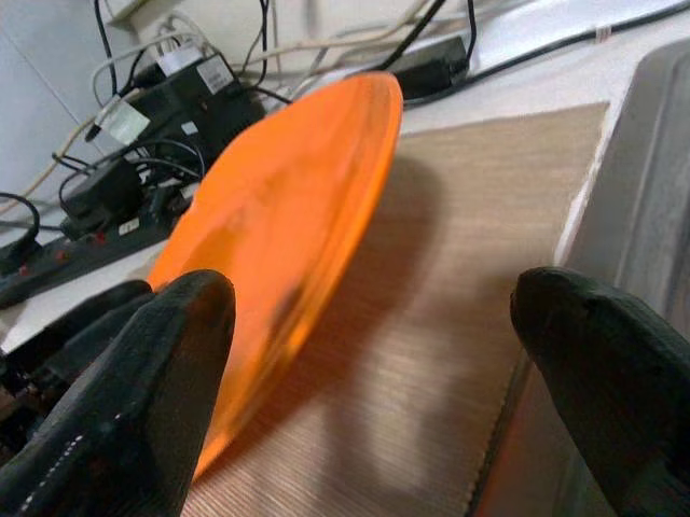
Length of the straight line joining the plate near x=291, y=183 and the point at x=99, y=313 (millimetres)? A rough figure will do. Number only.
129
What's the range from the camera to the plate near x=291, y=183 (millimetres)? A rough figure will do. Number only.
230
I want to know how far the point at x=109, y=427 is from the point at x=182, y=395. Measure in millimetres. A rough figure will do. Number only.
15
